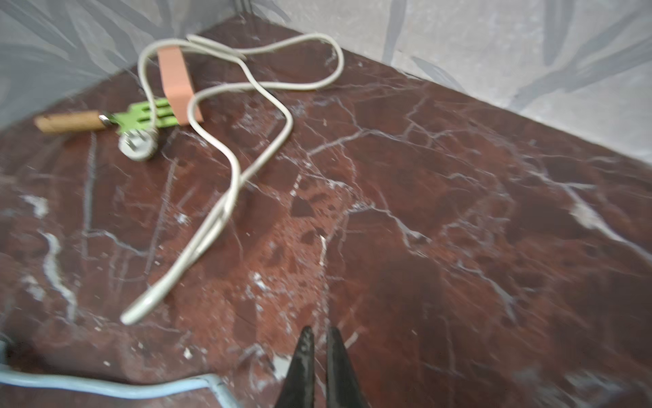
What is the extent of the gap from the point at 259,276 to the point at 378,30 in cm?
40.1

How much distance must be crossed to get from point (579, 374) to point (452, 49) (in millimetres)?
355

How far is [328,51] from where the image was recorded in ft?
1.318

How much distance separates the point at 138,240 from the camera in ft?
0.769

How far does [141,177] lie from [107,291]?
0.129 m

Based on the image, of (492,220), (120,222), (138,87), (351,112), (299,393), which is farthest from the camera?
(138,87)

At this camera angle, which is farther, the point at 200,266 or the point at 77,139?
the point at 77,139

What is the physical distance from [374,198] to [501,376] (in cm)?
15.8

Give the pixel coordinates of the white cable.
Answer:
[236,182]

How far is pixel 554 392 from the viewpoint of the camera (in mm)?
151

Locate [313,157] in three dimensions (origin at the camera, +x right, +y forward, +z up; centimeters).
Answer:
(-0.7, 27.5, 5.3)

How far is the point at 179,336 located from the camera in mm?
186

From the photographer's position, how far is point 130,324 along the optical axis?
7.60 inches

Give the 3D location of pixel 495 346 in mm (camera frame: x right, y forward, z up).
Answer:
(129, 166, -96)

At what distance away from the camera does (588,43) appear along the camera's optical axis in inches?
9.47

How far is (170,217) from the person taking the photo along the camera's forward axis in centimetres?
24.7

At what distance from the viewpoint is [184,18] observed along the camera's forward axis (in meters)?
0.487

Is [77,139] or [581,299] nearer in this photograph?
[581,299]
